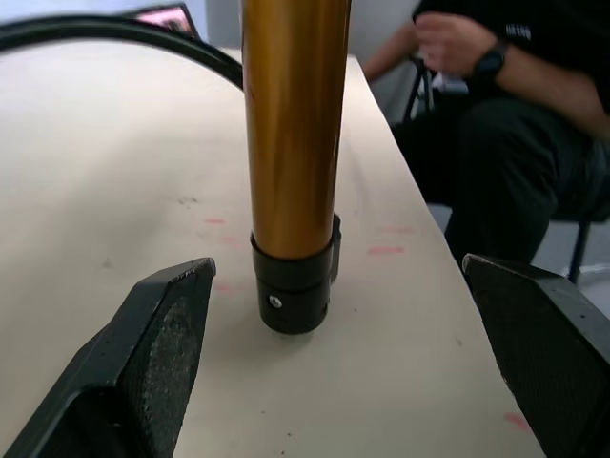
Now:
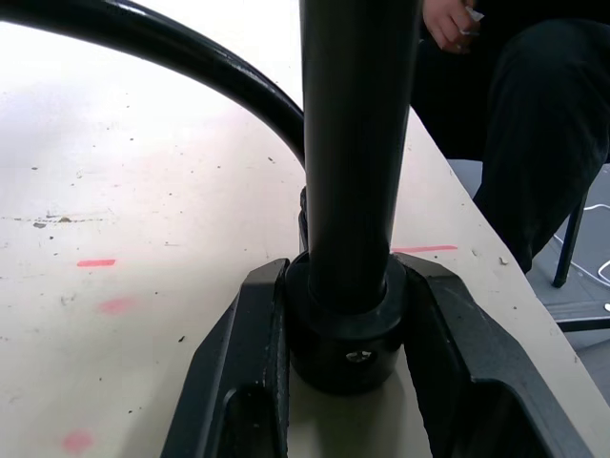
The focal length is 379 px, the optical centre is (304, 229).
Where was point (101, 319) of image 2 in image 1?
[231, 255]
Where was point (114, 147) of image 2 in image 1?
[224, 173]
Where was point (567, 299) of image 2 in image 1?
hidden
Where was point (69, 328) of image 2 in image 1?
[215, 257]
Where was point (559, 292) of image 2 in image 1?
hidden
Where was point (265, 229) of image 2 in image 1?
hidden
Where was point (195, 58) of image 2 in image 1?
moved
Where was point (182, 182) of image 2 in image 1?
hidden
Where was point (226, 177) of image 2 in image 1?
hidden
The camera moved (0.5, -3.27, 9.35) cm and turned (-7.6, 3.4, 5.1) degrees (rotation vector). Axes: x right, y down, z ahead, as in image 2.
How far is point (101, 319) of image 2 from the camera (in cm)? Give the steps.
In image 1: (231, 255)
Lens distortion: small
With the camera's turn undone = (231, 255) rotated by (7.6, -3.4, -5.1) degrees = (208, 212)
Disparity in x = 208 − 101 = 107 px
Pixels from centre = 208 − 304 = -96 px
Depth = (focal length × move right − pixels from centre × move ahead) ÷ disparity = (379 × 0.5 − (-96) × 9.35) ÷ 107 = (189.5 − (-897.6)) ÷ 107 = 1087.1 ÷ 107 = 10.2 cm
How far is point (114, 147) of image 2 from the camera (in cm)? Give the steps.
In image 1: (224, 173)
Lens distortion: small
With the camera's turn undone = (224, 173) rotated by (7.6, -3.4, -5.1) degrees = (190, 128)
Disparity in x = 190 − 114 = 76 px
Pixels from centre = 190 − 304 = -114 px
Depth = (focal length × move right − pixels from centre × move ahead) ÷ disparity = (379 × 0.5 − (-114) × 9.35) ÷ 76 = (189.5 − (-1065.9)) ÷ 76 = 1255.4 ÷ 76 = 16.5 cm
